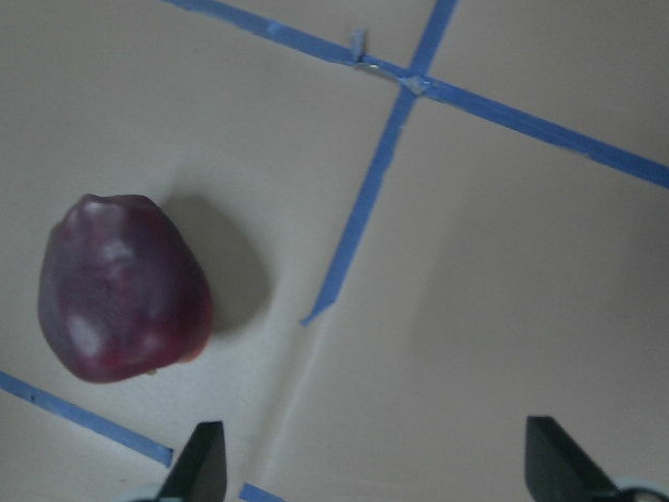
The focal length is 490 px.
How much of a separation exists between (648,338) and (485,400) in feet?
0.277

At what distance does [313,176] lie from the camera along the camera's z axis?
25.7cm

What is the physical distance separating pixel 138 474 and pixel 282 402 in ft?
0.314

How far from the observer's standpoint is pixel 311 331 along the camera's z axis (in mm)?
262

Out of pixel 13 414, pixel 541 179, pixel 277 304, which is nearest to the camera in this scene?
pixel 541 179

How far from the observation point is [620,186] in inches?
9.42

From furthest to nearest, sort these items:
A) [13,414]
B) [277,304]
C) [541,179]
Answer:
1. [13,414]
2. [277,304]
3. [541,179]

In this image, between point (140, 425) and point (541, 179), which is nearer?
point (541, 179)

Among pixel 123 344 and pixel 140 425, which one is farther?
pixel 140 425

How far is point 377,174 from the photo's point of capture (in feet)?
0.831

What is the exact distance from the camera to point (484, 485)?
0.837 ft

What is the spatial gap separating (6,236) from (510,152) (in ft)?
0.916

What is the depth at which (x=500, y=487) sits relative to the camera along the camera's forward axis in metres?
0.254

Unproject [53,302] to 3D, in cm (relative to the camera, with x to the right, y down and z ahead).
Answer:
(-12.9, 2.4, 22.6)

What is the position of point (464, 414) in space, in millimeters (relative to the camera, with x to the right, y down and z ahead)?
(67, 84, 254)

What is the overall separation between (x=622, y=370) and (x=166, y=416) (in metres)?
0.241

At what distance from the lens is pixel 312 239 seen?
259 millimetres

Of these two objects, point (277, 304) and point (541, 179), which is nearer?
point (541, 179)

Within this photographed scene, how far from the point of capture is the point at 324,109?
255 millimetres

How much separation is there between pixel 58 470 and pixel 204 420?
0.314 feet

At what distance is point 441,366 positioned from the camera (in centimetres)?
25.5

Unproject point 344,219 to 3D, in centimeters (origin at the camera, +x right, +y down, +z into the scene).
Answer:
(0.5, -1.6, 25.7)

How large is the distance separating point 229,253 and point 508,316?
0.486 feet
